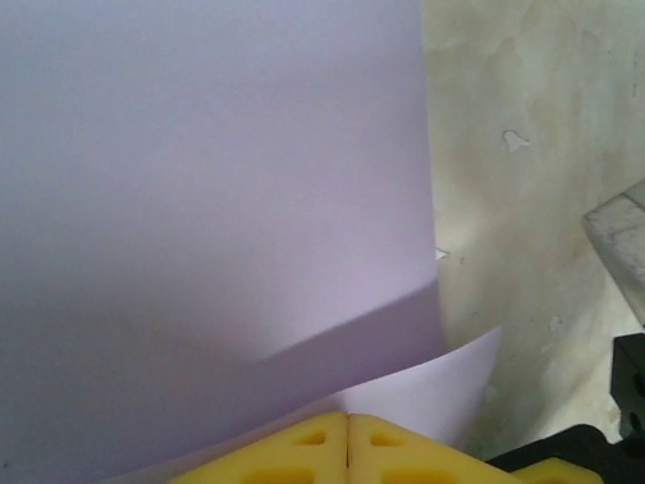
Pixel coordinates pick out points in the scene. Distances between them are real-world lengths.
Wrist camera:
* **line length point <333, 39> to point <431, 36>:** 34 millimeters
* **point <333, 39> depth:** 105 millimeters
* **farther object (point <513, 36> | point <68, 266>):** point <513, 36>
